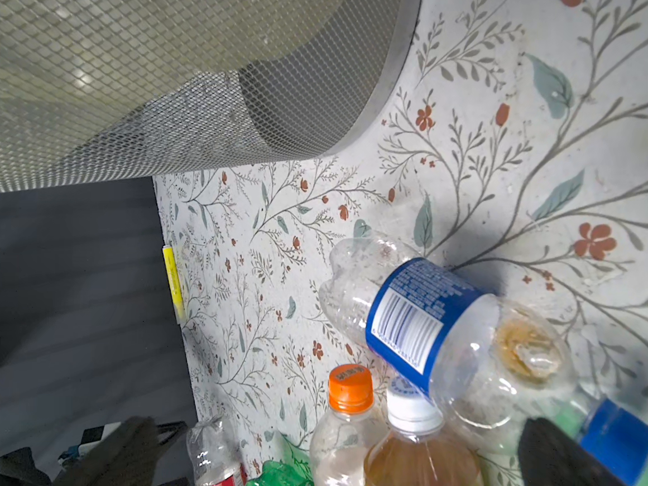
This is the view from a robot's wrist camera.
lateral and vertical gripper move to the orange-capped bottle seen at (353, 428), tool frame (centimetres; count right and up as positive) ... (0.6, -13.6)
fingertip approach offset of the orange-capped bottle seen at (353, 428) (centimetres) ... 10.5
